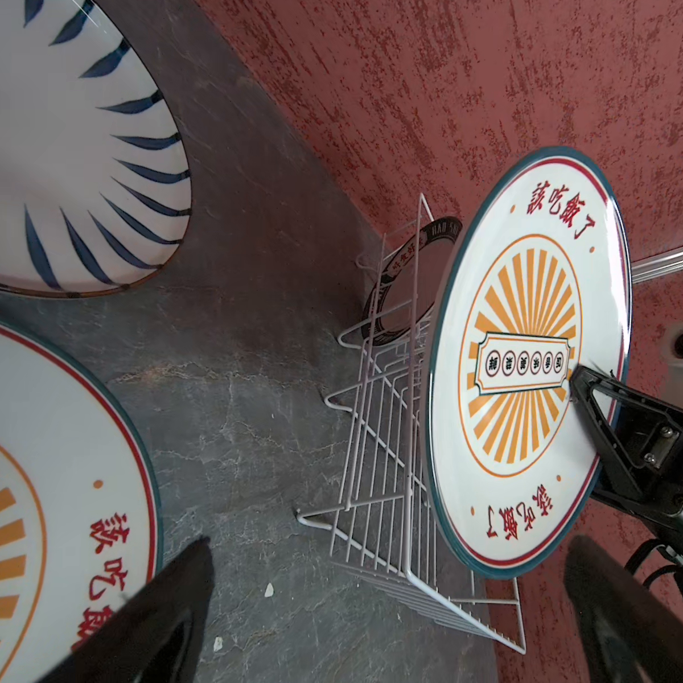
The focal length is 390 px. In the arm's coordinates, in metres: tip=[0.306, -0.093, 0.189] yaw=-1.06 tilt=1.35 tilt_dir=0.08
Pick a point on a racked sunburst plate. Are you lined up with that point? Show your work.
Racked sunburst plate: at (536, 304)
Spot straight below the gripper: (19, 595)
Error right in the image ≈ 0.085 m
Error up in the image ≈ 0.122 m
Image right, in the arm's axes = (cos(yaw), sin(yaw)) = (cos(-1.06), sin(-1.06)) = (0.489, -0.872)
Image up, in the arm's axes = (-sin(yaw), cos(yaw)) = (0.872, 0.489)
Move = error right · image right + error up · image up = 0.085 · (0.489, -0.872) + 0.122 · (0.872, 0.489) = (0.148, -0.014) m
Goal = tip + move = (0.306, -0.093) + (0.148, -0.014) = (0.454, -0.107) m
Length of the move = √(0.148² + (-0.014)²) = 0.149 m
Lined up (within 0.02 m)? 0.149 ≥ 0.02, so no
